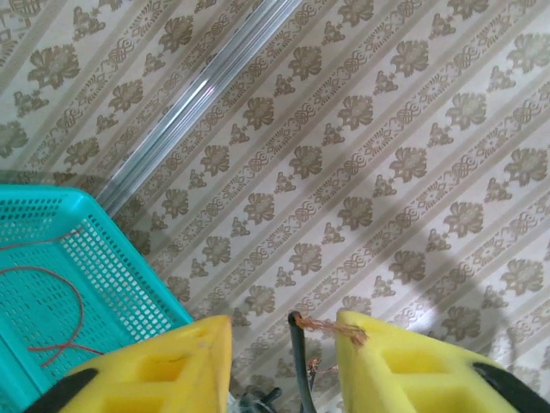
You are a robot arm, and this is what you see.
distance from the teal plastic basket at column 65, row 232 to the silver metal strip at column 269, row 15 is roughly 56.1 cm
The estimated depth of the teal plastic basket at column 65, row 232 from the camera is 60.2 cm.
